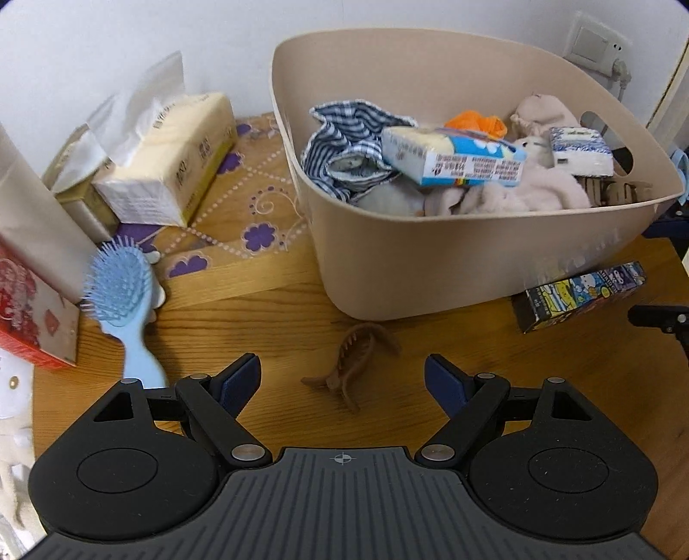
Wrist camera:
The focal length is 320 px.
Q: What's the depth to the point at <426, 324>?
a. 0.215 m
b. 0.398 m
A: a.
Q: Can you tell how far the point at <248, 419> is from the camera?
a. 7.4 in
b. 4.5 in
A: a.
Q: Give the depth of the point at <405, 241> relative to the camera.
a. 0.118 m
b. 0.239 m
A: a.
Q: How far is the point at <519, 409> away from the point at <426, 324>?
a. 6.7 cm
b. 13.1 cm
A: b.
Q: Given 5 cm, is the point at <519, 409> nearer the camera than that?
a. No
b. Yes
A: a.
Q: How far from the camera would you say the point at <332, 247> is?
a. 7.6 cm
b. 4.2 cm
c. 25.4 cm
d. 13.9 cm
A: d.
